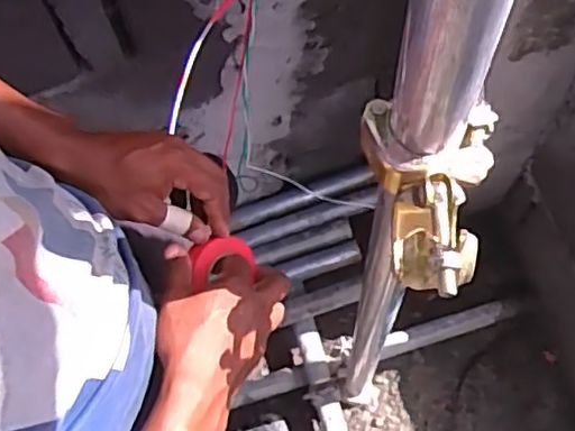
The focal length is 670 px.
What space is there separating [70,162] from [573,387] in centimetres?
126.3

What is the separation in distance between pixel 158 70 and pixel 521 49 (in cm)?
55.9

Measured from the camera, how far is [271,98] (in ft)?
4.01

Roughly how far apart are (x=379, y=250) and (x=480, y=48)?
1.14 meters

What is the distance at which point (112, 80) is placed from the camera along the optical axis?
1.06 m

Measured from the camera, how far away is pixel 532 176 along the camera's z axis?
1.41m

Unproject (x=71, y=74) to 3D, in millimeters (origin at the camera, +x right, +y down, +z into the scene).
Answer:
(-323, -211, 1023)

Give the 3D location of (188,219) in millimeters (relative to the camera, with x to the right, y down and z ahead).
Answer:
(-85, 3, 583)

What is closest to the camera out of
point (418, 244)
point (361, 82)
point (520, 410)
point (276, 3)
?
point (418, 244)

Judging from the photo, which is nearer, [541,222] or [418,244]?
[418,244]

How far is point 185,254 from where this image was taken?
1.940 ft

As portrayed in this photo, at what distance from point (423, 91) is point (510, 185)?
4.111 feet

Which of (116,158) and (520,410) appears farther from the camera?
(520,410)

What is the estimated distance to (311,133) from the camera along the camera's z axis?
4.571 ft

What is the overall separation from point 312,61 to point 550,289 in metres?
0.76

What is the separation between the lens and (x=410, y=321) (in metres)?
1.55

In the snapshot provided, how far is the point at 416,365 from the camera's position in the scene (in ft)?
4.93

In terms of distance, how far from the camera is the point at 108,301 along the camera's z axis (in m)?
0.46

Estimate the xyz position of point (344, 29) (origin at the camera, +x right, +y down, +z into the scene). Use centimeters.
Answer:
(9.4, -30.8, 111.0)

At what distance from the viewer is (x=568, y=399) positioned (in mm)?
1453

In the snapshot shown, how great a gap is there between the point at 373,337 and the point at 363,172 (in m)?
0.37

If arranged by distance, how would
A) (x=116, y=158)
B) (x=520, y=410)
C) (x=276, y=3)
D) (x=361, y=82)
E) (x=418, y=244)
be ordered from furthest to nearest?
(x=520, y=410), (x=361, y=82), (x=276, y=3), (x=116, y=158), (x=418, y=244)

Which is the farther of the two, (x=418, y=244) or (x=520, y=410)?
(x=520, y=410)
